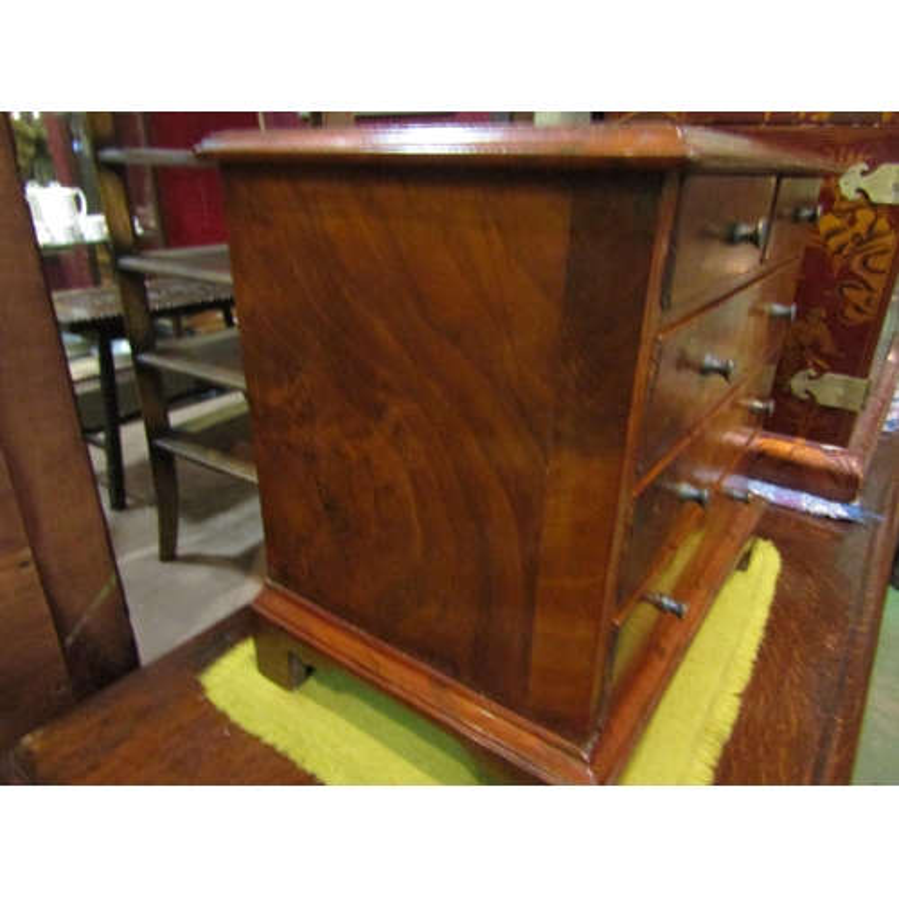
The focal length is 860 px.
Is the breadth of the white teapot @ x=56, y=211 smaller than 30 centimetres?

yes

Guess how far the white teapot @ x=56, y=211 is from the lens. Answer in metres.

Depth: 2.150 metres.

